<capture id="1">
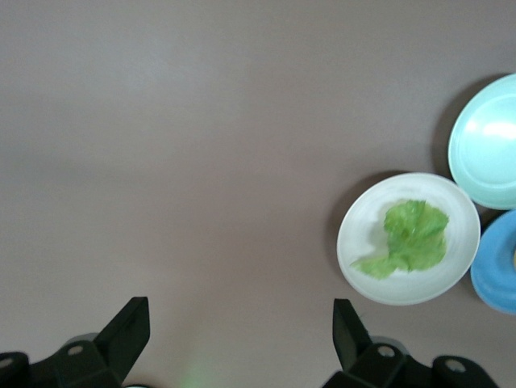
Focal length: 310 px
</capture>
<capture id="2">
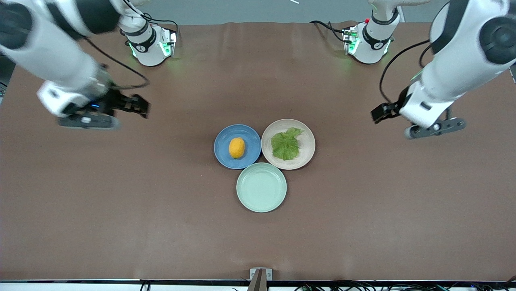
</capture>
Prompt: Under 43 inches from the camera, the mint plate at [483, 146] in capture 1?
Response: yep

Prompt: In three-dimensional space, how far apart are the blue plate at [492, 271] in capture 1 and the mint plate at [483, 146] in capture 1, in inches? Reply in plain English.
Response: 8.5 inches or so.

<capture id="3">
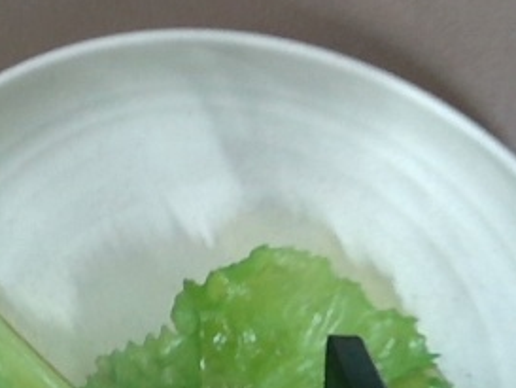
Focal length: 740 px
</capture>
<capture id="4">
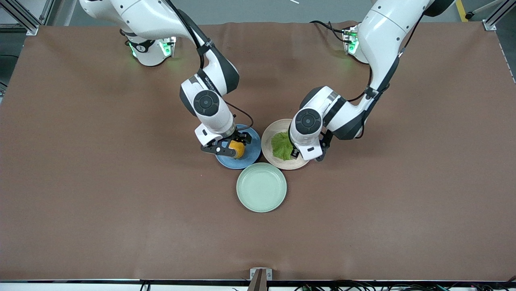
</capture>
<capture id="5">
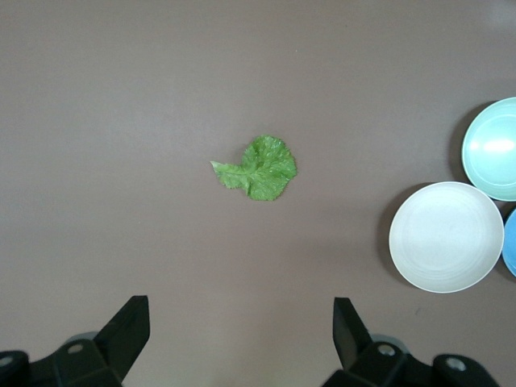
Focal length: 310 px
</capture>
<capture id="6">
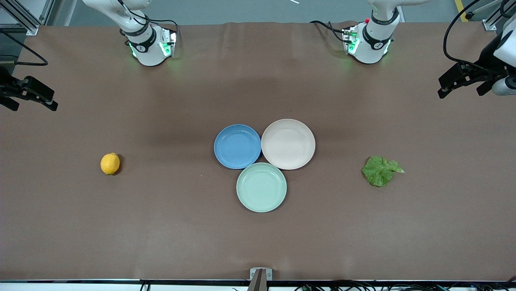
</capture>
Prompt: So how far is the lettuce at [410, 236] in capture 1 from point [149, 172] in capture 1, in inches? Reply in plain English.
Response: 17.2 inches

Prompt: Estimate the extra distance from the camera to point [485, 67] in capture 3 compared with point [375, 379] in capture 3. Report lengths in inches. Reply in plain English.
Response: Point [485, 67] in capture 3 is 2.2 inches farther back.

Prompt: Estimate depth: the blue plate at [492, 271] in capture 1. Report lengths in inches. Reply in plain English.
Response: It's about 20.5 inches away.

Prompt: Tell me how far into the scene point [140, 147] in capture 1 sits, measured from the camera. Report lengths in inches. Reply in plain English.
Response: 19.7 inches or so.

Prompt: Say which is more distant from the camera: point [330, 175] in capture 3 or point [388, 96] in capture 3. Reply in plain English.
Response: Point [330, 175] in capture 3.

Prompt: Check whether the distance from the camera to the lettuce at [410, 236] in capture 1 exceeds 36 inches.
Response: nope

